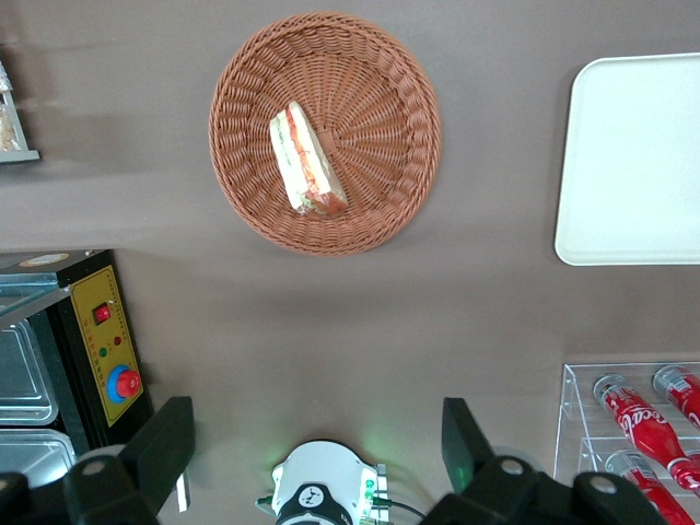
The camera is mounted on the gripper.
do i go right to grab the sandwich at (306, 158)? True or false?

false

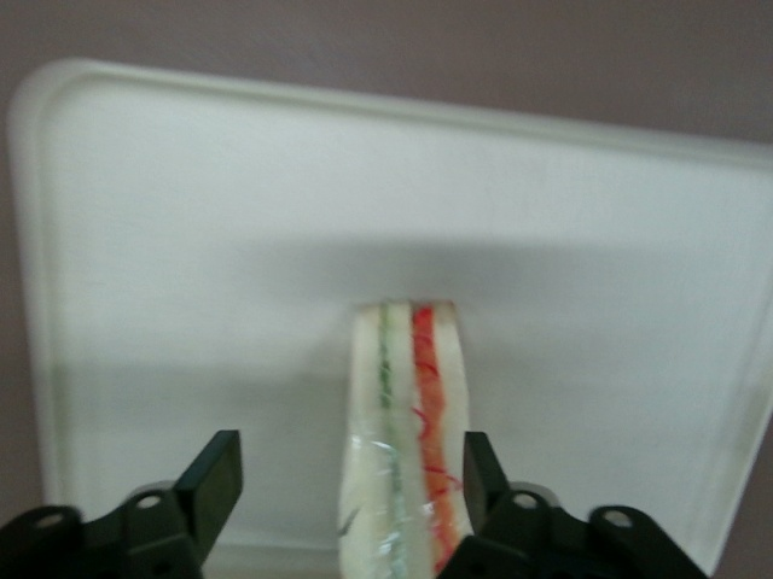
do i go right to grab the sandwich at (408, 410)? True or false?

true

